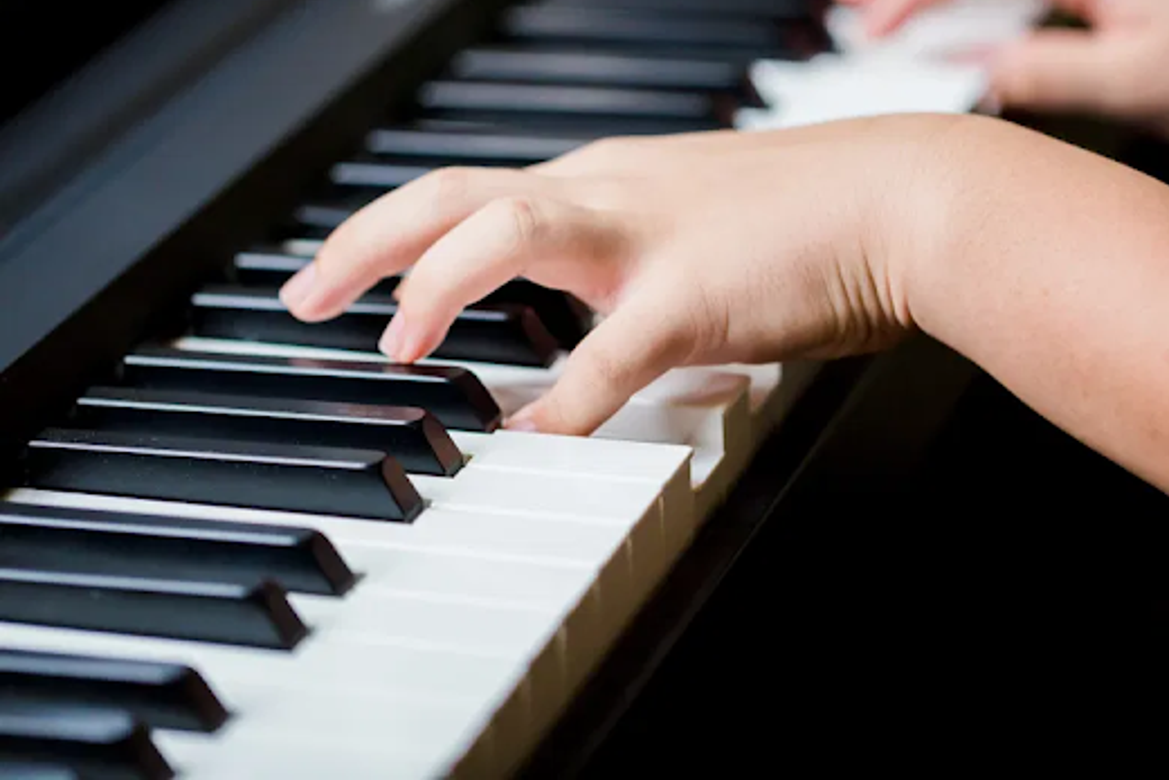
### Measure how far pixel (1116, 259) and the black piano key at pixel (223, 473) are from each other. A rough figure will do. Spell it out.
Twenty centimetres.

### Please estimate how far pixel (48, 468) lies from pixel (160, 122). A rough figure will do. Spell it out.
Twelve centimetres.

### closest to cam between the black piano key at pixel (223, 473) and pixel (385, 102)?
The black piano key at pixel (223, 473).

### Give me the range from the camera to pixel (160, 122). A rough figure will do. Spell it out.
Sixty-four centimetres.

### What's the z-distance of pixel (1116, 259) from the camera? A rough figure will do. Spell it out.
Fifty-six centimetres.

